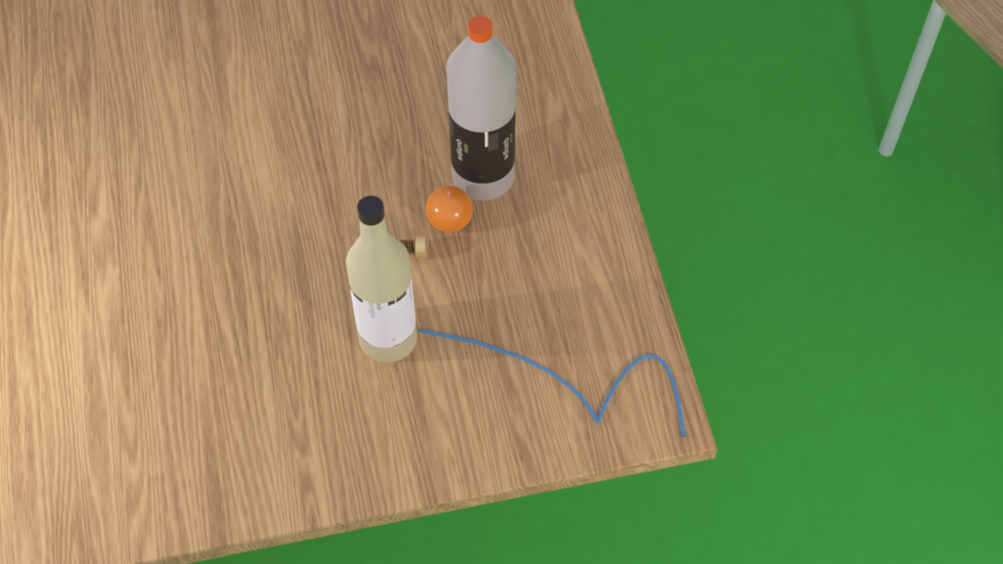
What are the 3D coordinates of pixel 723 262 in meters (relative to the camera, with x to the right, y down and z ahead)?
(0.414, -0.036, 2.720)

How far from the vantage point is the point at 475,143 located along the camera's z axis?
1909mm

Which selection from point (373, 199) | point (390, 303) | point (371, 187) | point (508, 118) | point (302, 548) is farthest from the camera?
point (302, 548)

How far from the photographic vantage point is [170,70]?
2.14 metres

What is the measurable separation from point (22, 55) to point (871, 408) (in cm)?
152.2

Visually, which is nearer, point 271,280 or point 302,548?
point 271,280

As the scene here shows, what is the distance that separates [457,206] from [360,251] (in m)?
0.27

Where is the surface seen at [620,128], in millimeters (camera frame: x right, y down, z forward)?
(236, -302, 2883)

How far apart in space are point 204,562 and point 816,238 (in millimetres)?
1257

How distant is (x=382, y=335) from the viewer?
71.85 inches

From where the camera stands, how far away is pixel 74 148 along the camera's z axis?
206.6 cm

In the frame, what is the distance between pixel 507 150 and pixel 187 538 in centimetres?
64.7

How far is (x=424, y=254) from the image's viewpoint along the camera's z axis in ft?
6.39

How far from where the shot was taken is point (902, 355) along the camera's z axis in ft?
8.59

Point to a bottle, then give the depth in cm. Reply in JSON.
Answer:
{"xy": [381, 287], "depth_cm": 172.8}

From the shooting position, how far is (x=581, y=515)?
245.7 centimetres

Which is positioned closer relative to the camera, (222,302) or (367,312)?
(367,312)

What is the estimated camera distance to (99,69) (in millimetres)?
2141
